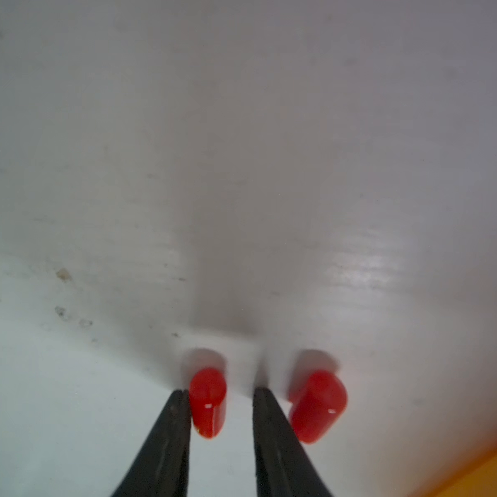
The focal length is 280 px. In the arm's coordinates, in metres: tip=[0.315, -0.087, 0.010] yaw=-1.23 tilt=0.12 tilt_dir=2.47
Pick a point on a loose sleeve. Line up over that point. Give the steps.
Loose sleeve: pixel (208, 402)
Going straight down, the gripper lands at: (223, 402)
Gap right in the image ≈ -0.005 m
Gap up in the image ≈ 0.008 m
Image right, in the arm's axes = (cos(yaw), sin(yaw)) = (cos(-1.23), sin(-1.23)) = (0.334, -0.942)
Image up, in the arm's axes = (-sin(yaw), cos(yaw)) = (0.942, 0.334)
Move = gap right · image right + gap up · image up = -0.005 · (0.334, -0.942) + 0.008 · (0.942, 0.334) = (0.006, 0.007) m
Goal = tip + move = (0.315, -0.087) + (0.006, 0.007) = (0.321, -0.080) m
Distance to move = √(0.006² + 0.007²) = 0.009 m
Lined up already (within 0.02 m)? 0.009 < 0.02, so yes
